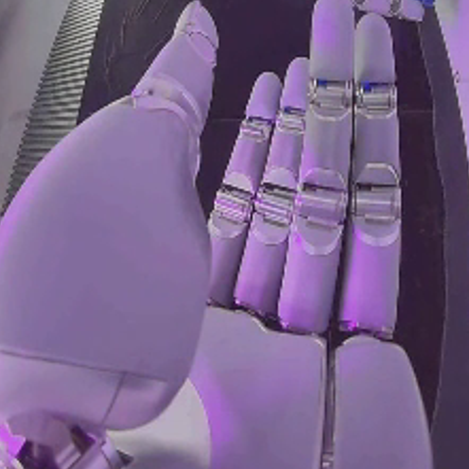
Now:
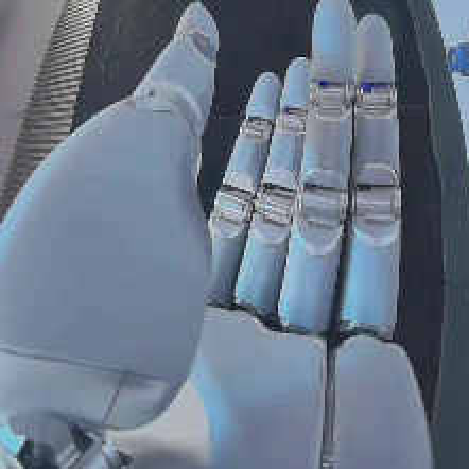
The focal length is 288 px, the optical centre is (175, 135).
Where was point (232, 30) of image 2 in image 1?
[232, 30]
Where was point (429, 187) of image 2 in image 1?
[431, 191]
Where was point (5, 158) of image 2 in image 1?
[9, 157]
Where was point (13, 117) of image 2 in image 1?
[18, 117]
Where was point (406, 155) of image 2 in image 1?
[407, 158]
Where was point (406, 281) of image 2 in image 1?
[408, 283]
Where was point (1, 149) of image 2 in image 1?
[5, 149]
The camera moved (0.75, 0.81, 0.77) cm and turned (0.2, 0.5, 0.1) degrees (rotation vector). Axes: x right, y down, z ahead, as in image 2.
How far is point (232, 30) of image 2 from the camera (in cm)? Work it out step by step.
Same point in image 1: (232, 30)
Lens distortion: too large to triangulate
Depth: about 91.7 cm
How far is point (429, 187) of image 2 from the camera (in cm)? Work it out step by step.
Same point in image 1: (431, 191)
Lens distortion: too large to triangulate
Depth: about 48.9 cm
